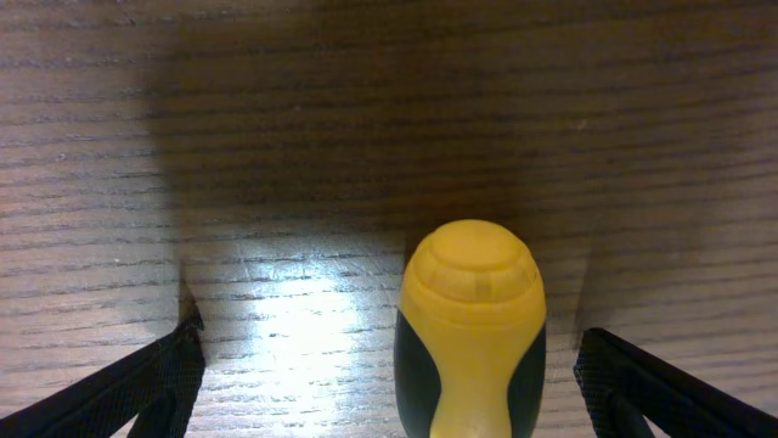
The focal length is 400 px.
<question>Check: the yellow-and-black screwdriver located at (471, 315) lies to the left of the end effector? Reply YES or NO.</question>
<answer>NO</answer>
